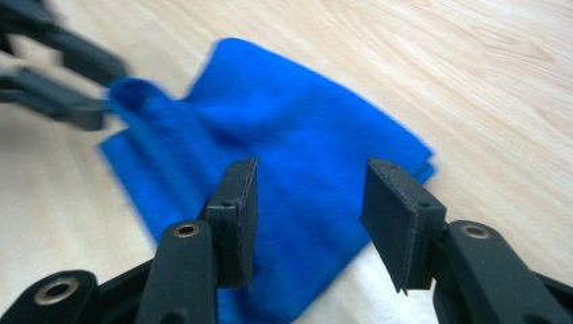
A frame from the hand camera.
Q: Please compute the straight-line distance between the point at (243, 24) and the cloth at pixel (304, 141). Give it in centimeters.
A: It comes to 15.4 centimeters.
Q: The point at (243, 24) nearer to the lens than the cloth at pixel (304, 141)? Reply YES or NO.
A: NO
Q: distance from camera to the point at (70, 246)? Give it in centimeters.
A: Looks like 16.7 centimeters.
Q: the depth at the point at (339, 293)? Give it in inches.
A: Estimated at 5.5 inches.
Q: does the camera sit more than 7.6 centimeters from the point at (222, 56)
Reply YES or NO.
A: YES
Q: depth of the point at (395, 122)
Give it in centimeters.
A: The point at (395, 122) sits about 15.9 centimeters away.
